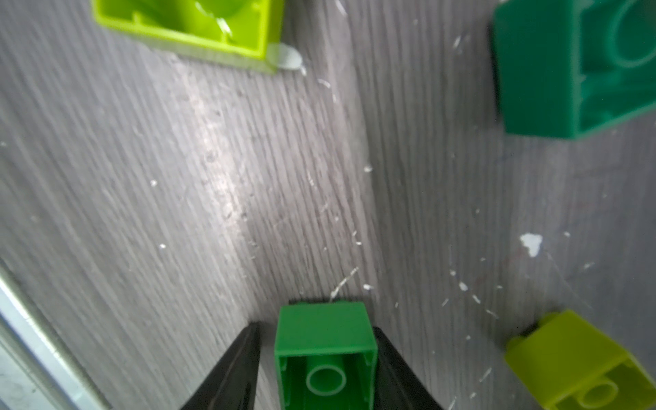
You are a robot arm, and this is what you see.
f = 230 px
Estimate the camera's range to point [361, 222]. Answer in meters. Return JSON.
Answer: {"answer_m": 0.081}
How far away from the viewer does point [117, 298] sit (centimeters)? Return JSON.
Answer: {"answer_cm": 9.0}
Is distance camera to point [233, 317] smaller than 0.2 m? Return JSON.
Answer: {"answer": true}
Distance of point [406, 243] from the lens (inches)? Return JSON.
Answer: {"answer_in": 3.3}
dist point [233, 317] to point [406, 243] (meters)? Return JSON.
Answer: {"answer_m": 0.074}
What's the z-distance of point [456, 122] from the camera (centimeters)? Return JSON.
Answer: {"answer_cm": 7.1}
